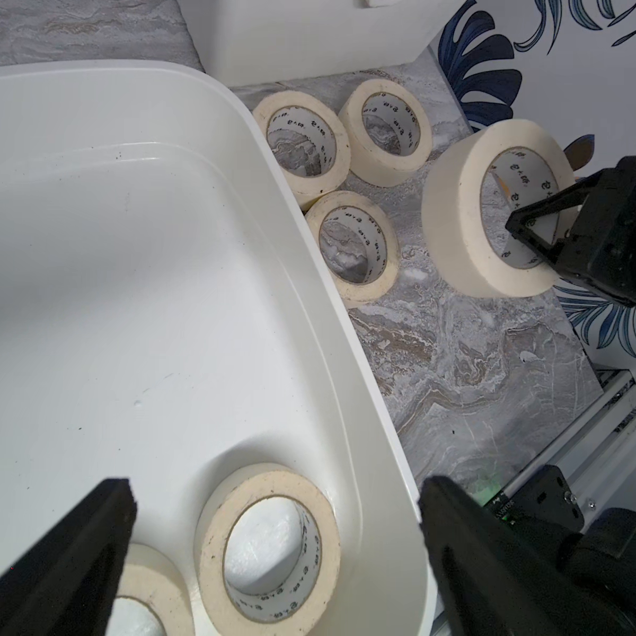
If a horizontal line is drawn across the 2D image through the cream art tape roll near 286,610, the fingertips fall above it.
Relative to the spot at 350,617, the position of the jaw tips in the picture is higher.
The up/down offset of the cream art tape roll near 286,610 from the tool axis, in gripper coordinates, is 0.232 m down.
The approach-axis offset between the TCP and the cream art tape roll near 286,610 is 0.079 m.
